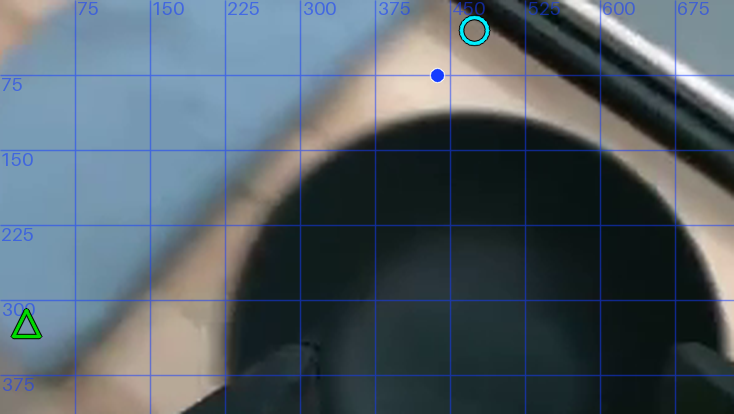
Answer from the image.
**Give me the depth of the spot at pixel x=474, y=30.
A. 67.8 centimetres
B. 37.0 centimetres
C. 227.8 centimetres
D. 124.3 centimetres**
B

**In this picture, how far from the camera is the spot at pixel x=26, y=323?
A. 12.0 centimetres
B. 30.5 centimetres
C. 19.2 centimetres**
B

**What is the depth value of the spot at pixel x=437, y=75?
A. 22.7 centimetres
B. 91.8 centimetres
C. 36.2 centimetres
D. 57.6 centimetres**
C

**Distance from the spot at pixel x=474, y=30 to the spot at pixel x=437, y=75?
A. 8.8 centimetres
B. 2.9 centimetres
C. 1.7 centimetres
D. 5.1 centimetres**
B

